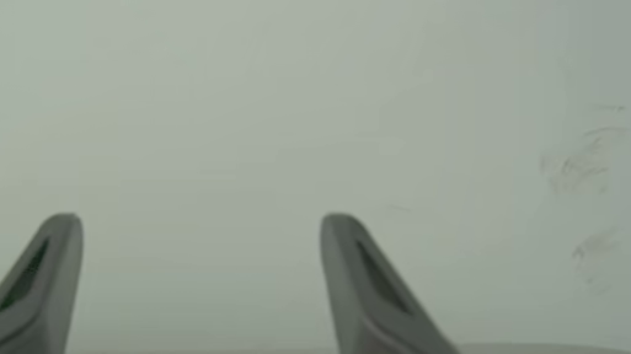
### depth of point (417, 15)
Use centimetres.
62.1 centimetres.

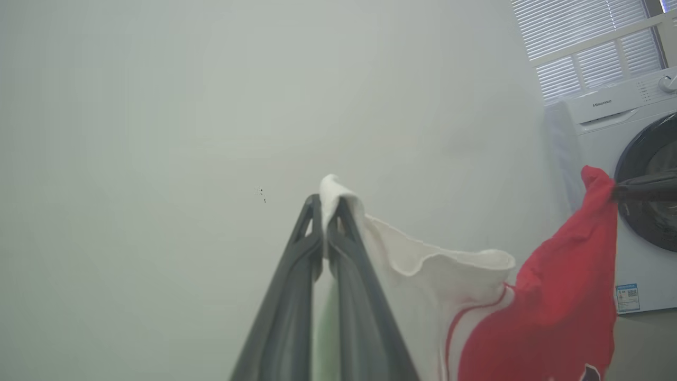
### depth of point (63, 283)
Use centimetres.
48.2 centimetres.

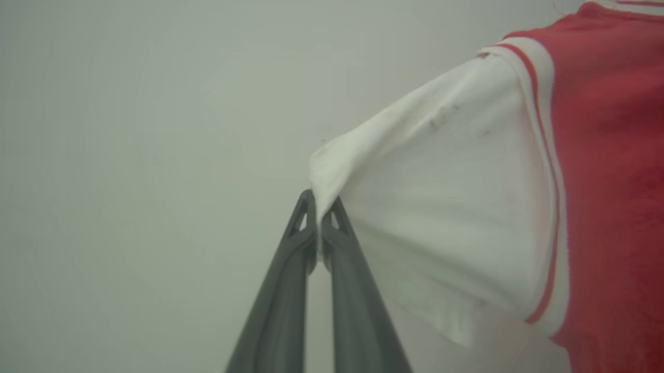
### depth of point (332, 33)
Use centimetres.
36.0 centimetres.

